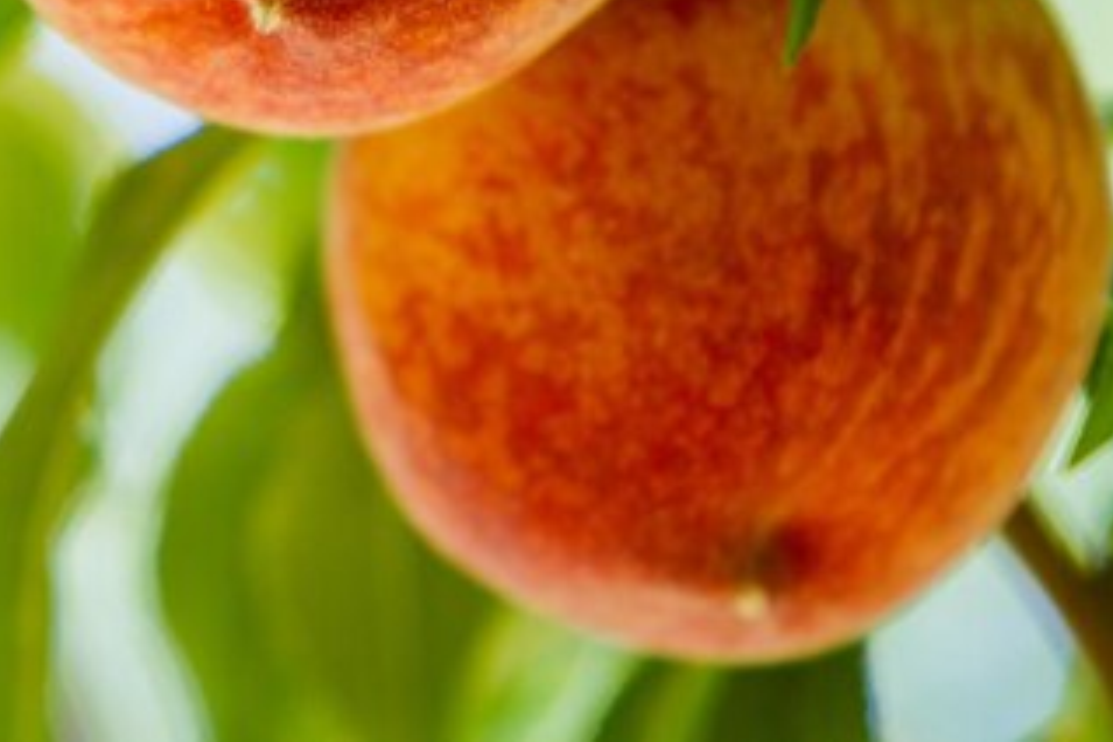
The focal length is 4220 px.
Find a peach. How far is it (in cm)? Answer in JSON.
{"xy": [733, 281], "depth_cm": 39.7}
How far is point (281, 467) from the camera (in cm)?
50.4
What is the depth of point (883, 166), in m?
0.403
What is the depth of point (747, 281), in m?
0.397
